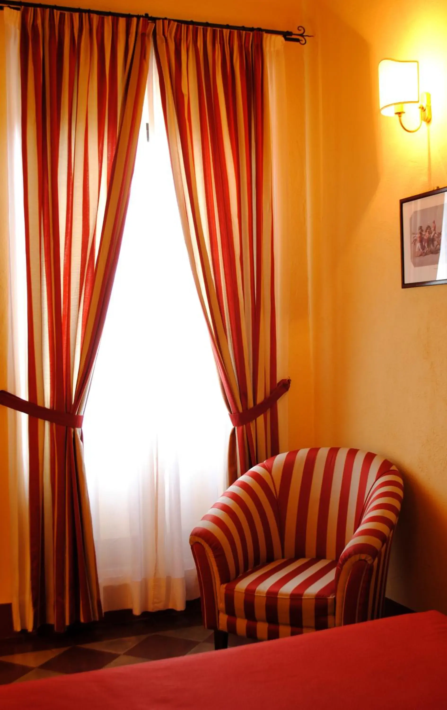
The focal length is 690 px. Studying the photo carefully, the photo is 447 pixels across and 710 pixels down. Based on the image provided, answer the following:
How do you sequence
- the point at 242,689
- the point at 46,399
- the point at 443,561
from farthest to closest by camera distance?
the point at 46,399 > the point at 443,561 > the point at 242,689

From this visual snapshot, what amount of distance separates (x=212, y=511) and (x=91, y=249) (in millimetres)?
1354

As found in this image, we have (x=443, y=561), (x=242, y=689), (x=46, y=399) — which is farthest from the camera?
(x=46, y=399)

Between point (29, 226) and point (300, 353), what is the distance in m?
1.56

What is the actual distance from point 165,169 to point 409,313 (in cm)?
142

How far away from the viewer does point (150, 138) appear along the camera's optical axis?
11.2ft

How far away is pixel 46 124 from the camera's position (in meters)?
3.21

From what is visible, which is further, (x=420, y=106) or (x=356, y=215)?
(x=356, y=215)

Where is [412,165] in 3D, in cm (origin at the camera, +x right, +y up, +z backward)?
(79, 80, -288)

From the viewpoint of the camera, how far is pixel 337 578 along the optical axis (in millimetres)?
2504

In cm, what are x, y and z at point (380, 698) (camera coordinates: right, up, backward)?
(38, -84, -168)

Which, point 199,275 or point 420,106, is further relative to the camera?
point 199,275

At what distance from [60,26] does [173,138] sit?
72 cm

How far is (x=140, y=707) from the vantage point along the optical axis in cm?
167

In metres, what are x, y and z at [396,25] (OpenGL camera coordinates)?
(0.75, 1.43, -2.97)

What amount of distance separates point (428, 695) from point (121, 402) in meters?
2.11

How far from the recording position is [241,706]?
5.44ft

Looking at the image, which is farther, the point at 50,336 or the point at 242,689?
the point at 50,336

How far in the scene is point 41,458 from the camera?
325 centimetres

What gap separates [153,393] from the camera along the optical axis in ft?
11.3

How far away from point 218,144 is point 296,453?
159 centimetres

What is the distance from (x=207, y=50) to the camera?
3.45 meters

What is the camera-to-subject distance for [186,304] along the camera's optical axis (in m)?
3.52
